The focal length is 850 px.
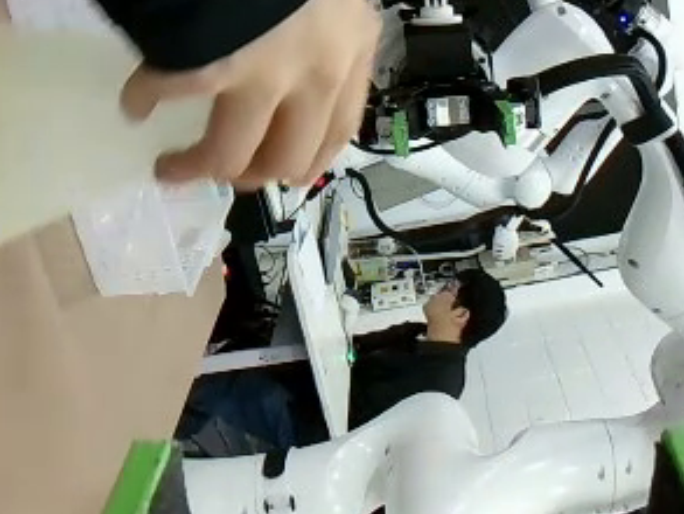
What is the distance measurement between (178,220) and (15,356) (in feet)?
0.941

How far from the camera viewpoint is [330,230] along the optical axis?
2.582 metres

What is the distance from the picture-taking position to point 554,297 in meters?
4.865

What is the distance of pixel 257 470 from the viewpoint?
906 millimetres

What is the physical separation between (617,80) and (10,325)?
1.778 feet

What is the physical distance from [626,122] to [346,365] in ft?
6.087

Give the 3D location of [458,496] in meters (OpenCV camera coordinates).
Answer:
(0.113, 0.240, 0.814)

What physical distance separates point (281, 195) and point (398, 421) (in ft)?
3.650

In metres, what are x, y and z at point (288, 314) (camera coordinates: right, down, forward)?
(-0.148, 0.157, 2.309)

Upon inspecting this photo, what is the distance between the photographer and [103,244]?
2.008ft

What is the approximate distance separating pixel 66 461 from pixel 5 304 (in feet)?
0.379

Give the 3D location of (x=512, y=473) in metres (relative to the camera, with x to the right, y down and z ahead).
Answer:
(0.173, 0.224, 0.840)

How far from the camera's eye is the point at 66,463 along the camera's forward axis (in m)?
0.528

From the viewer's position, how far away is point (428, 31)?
2.024ft

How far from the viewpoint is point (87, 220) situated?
0.604 meters

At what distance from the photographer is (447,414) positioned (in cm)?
93.8

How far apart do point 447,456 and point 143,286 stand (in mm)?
395

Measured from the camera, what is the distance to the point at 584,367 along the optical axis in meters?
4.207
